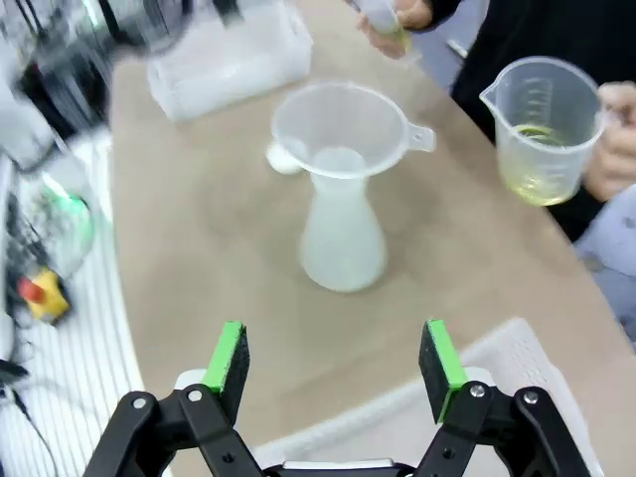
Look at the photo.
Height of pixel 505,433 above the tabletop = 29.0 cm
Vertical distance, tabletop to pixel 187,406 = 30.0 cm
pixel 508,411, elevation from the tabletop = 29.2 cm
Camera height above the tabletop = 40.2 cm
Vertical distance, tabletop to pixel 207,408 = 30.0 cm
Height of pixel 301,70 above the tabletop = 2.2 cm
